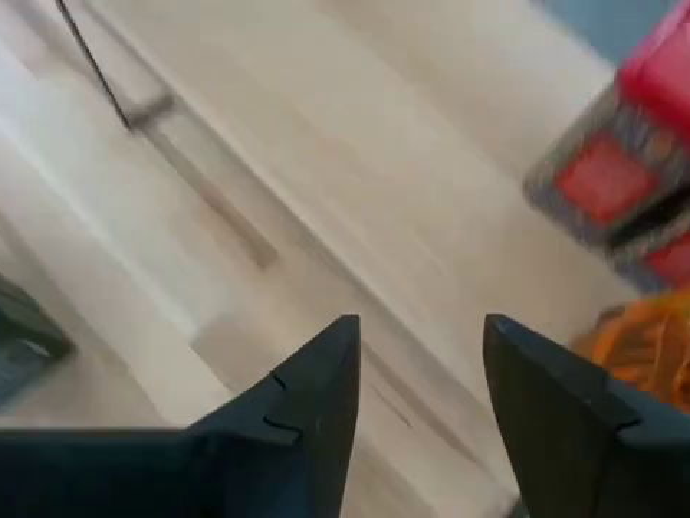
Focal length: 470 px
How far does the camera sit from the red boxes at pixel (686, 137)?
141 millimeters.
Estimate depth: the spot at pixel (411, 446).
311 millimeters.
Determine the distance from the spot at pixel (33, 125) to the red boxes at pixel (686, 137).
419 millimeters.
